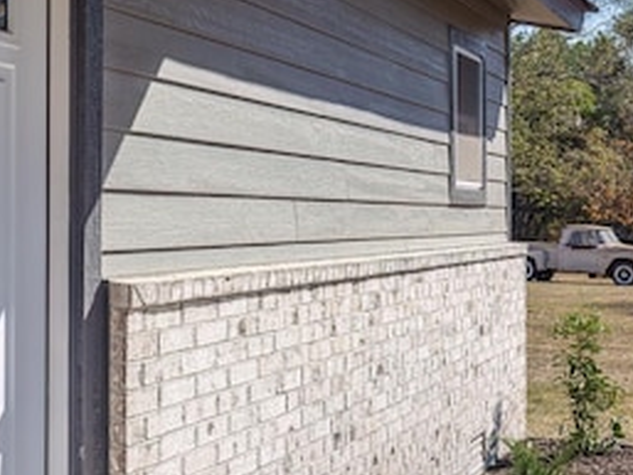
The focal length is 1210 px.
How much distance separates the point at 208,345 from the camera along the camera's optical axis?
441cm

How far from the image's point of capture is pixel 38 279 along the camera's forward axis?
3636 mm

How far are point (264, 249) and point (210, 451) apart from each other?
105cm

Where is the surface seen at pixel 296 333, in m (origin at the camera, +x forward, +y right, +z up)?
(5.32, -0.09, -0.42)

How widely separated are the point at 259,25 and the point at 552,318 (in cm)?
1550

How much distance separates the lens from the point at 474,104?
30.5 feet

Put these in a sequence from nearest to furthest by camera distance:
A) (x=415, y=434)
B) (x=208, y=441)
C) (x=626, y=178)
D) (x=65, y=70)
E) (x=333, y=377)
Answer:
1. (x=65, y=70)
2. (x=208, y=441)
3. (x=333, y=377)
4. (x=415, y=434)
5. (x=626, y=178)

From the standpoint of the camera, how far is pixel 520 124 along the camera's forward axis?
1360 inches

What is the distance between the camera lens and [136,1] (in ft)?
13.3

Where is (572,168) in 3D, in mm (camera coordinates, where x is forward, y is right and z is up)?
(34752, 6929, 1894)

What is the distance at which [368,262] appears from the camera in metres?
6.33

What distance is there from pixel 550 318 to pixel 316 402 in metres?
15.0

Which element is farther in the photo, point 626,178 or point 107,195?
point 626,178

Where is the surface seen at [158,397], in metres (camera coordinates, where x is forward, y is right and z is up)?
(4.03, -0.53, -0.54)

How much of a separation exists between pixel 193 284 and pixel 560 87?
105 ft

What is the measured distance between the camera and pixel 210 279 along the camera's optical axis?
4.36 m

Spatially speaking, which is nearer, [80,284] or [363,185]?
[80,284]

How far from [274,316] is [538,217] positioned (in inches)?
1224

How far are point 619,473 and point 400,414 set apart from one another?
227cm

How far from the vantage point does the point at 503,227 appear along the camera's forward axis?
32.8ft

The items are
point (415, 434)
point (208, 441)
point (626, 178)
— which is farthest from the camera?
point (626, 178)

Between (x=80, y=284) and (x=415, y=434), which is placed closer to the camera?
(x=80, y=284)

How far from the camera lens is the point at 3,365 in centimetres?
353
